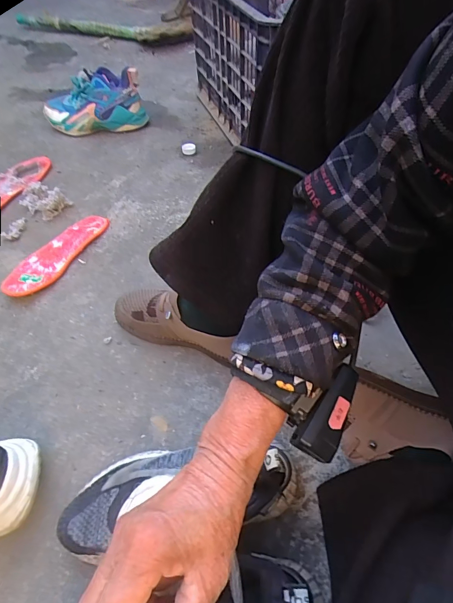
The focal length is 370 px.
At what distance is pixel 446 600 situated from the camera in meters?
0.223

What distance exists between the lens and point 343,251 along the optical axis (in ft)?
0.803

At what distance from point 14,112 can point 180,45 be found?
0.555 m

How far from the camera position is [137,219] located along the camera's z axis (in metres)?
0.687

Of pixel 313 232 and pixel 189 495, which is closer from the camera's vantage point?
pixel 189 495

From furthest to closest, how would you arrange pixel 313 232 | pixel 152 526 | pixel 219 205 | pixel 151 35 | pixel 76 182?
pixel 151 35 > pixel 76 182 > pixel 219 205 > pixel 313 232 > pixel 152 526

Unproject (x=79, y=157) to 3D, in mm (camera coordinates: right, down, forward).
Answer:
(-320, -313, 811)

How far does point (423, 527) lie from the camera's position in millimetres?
306

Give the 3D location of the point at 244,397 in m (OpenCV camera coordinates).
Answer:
(0.012, 0.065, 0.252)

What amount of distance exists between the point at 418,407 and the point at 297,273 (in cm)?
23.1

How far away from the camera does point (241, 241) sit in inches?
14.40

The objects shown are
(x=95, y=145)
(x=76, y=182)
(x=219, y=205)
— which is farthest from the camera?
(x=95, y=145)

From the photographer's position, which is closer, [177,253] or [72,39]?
[177,253]

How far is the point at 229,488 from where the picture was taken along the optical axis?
0.759 ft

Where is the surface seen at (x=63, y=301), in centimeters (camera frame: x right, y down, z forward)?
(-24.7, 0.0, 56.7)

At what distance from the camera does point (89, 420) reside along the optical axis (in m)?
0.454

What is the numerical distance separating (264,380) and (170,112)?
2.931 feet

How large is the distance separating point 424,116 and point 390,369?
14.56 inches

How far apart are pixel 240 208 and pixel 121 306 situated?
255mm

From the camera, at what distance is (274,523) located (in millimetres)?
381

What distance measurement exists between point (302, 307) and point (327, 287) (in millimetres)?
21

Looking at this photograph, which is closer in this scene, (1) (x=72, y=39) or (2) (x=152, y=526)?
(2) (x=152, y=526)

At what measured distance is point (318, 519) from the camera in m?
0.383
